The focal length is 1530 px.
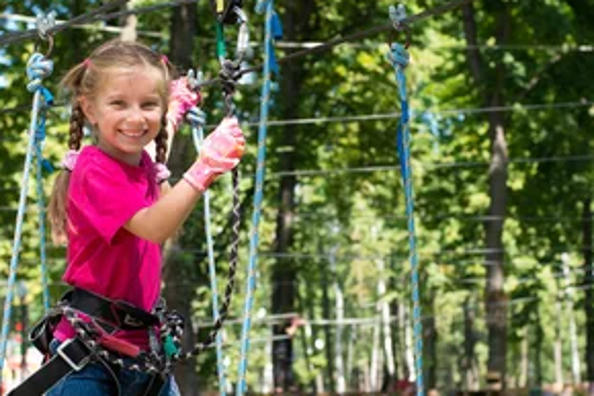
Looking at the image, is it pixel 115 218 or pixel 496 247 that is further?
pixel 496 247

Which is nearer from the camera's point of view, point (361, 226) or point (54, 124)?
point (54, 124)

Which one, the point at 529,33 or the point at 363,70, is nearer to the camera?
the point at 529,33

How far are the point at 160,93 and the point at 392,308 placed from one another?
5091cm

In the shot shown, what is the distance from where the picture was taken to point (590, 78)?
2147 centimetres

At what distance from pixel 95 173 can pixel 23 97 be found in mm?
20684

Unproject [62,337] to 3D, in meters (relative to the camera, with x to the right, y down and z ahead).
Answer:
(-0.55, 0.33, 3.57)

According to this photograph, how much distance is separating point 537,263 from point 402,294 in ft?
24.9

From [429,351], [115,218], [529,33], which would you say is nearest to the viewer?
[115,218]

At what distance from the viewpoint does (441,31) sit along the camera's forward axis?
82.4 ft

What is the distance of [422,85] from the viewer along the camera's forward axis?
2924cm

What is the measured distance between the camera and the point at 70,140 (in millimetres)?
3878

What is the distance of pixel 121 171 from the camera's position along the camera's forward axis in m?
3.51

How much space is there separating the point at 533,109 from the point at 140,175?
18806 mm

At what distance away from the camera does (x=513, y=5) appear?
2057 centimetres

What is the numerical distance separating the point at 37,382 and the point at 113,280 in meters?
0.30

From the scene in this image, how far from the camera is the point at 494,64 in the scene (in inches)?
850

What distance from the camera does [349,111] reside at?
1036 inches

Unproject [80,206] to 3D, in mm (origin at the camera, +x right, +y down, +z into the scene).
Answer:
(-494, 19, 3484)

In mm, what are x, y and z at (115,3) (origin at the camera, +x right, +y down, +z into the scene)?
(-540, -579, 4548)

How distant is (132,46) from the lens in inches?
143

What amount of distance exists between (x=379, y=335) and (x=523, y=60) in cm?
3943

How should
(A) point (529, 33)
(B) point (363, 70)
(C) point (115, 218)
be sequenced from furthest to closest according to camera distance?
(B) point (363, 70), (A) point (529, 33), (C) point (115, 218)
